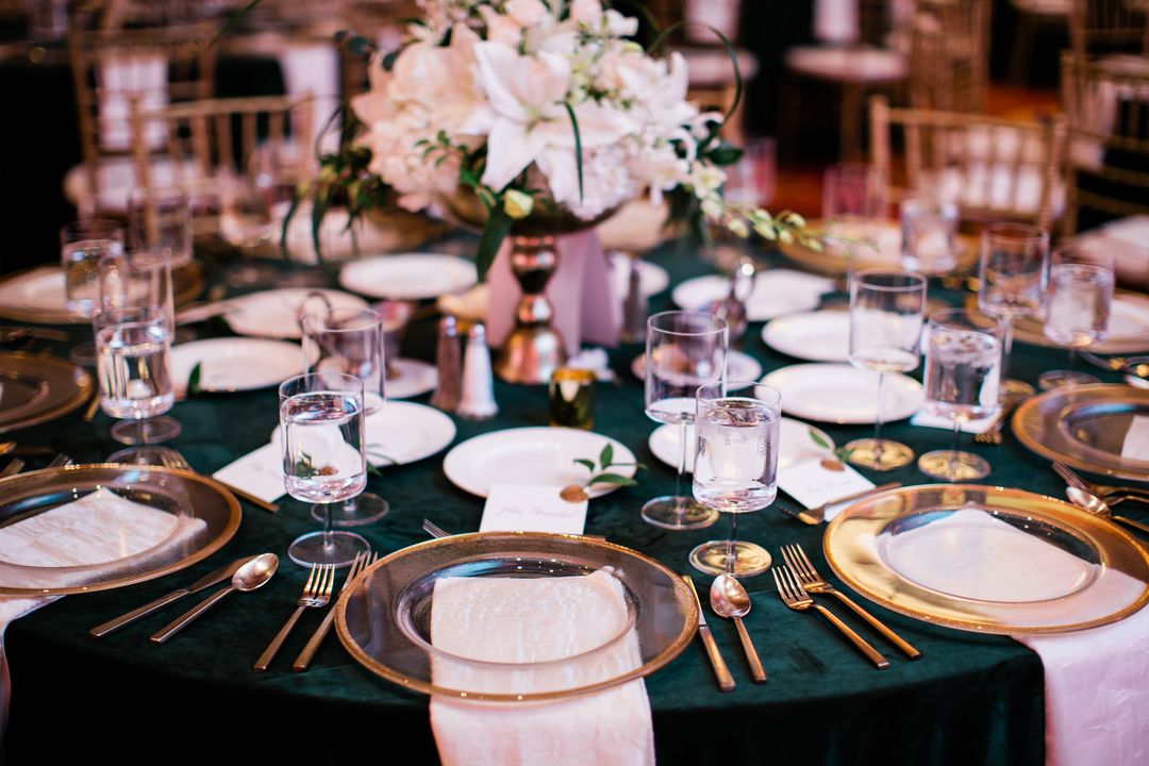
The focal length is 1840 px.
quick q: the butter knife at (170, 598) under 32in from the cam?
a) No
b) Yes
a
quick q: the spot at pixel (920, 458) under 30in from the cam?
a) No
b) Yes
a
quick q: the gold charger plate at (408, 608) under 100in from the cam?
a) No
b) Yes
b
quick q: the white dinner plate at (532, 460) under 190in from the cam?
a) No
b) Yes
b
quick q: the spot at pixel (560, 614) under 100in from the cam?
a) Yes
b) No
a
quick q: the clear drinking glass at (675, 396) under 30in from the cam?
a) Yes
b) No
b
